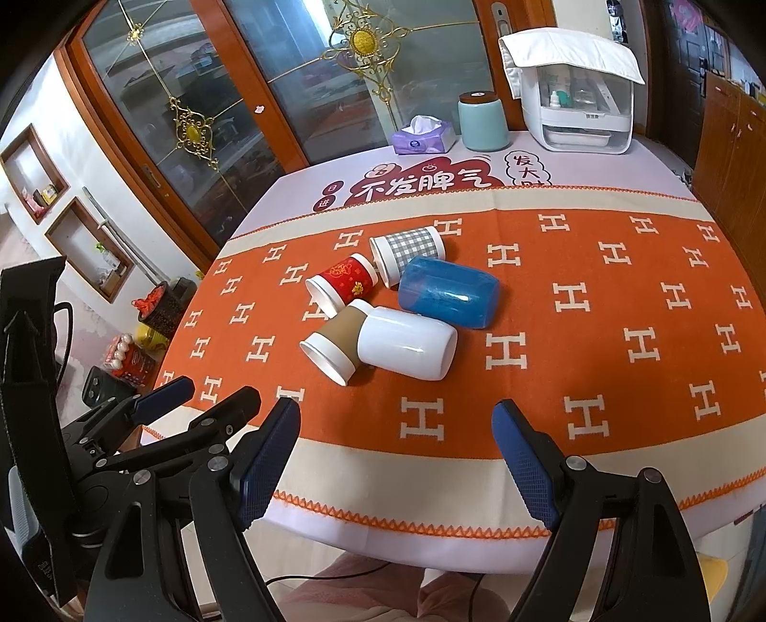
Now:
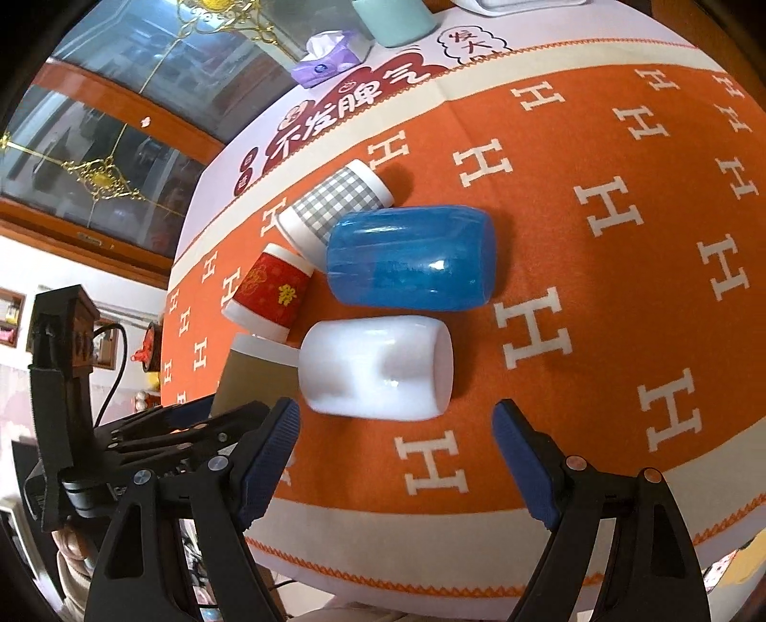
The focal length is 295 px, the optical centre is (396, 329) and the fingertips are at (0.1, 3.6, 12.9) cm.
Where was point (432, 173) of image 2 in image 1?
[471, 252]
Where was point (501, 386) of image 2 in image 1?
[480, 378]
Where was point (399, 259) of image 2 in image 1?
[443, 289]
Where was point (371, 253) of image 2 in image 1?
[429, 281]
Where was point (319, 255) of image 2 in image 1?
[393, 272]
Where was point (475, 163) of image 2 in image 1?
[499, 254]
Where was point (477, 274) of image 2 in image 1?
[483, 312]
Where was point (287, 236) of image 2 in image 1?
[377, 253]
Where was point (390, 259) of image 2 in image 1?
[438, 287]
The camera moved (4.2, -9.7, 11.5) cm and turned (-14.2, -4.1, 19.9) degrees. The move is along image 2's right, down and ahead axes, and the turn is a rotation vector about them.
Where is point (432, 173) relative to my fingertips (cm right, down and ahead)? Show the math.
Match in image 1: (471, 252)
Lens distortion: too large to triangulate
Estimated depth ≈ 24.0 cm
Right of the camera ≈ 3.3 cm
Down from the camera ≈ -14.2 cm
Offset = (right, down, depth) - fingertips = (3.3, -14.2, 24.0) - (0.1, 3.6, 12.9) = (3.2, -17.8, 11.1) cm
Would closing now pinch that exact spot? no
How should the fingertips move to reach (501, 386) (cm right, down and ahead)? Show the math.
Match in image 1: (480, 378)
Lens distortion: small
Without the rotation = (480, 378) rotated by (14.2, 4.1, -19.9) degrees = (503, 270)
Shift in y = 270 - 386 = -116 px
Pixels from centre = 270 - 329 = -59 px
Depth = (focal length · move down - pixels from centre · move ahead) / shift = (295 · (-9.7) - (-59) · 11.5) / (-116) = (-2861.5 - (-678.5)) / (-116) = -2183 / (-116) = 18.8 cm
Right of the camera ≈ 7.2 cm
Down from the camera ≈ 3.9 cm
Offset = (right, down, depth) - fingertips = (7.2, 3.9, 18.8) - (0.1, 3.6, 12.9) = (7.1, 0.3, 5.9) cm
Would closing now pinch that exact spot? no
